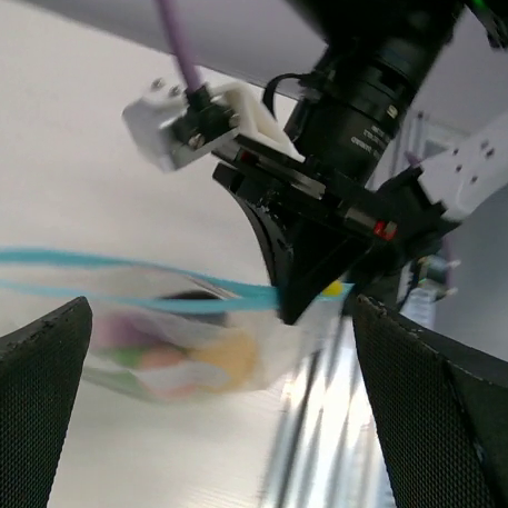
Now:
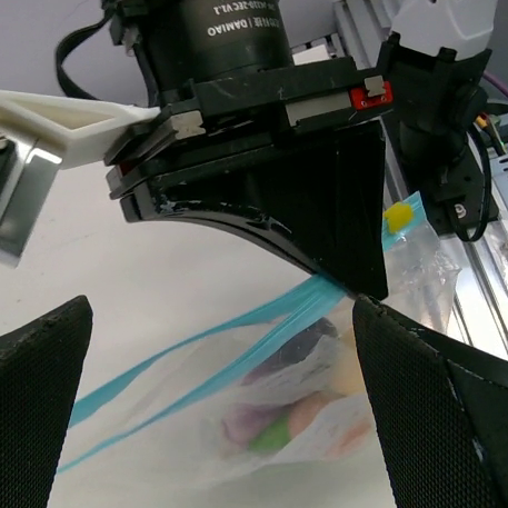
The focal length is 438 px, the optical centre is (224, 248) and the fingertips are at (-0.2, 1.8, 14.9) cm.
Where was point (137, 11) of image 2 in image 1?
[330, 90]
